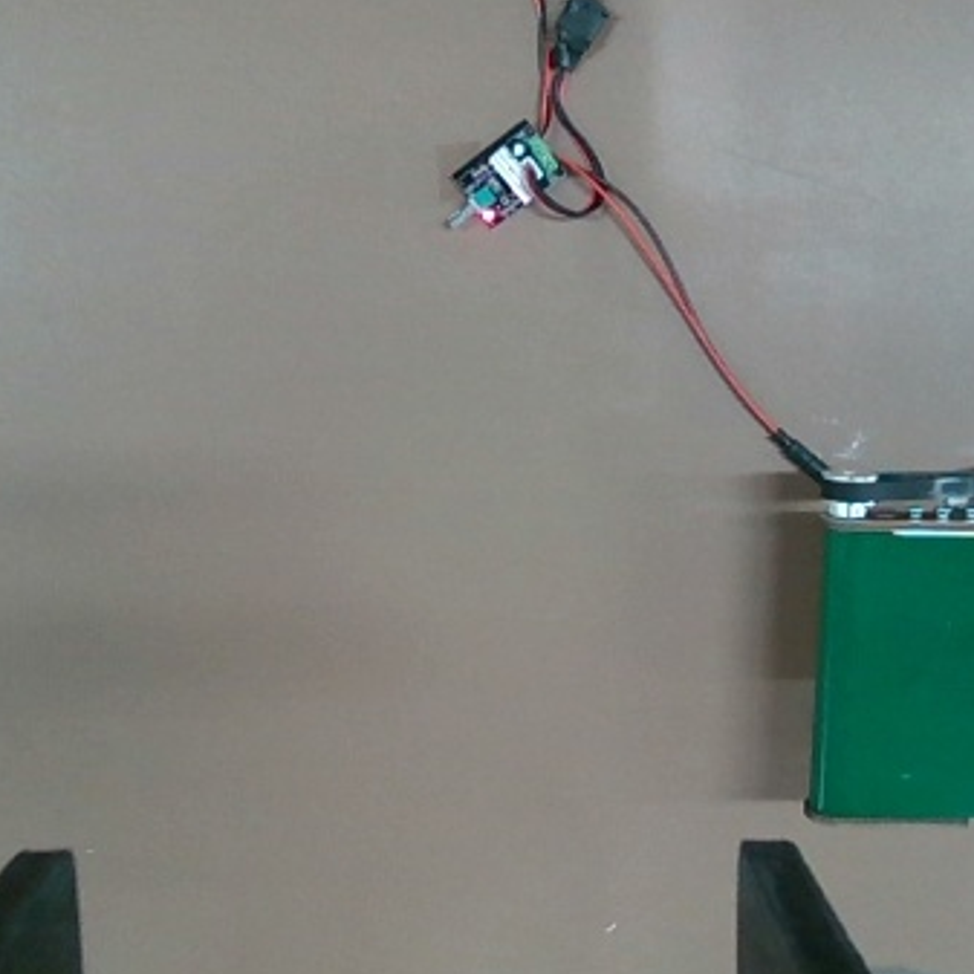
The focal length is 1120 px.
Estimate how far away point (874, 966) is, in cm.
65.7
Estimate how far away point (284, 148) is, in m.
0.592
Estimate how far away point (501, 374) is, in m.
0.610
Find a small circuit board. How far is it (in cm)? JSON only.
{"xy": [518, 163], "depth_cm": 58.3}
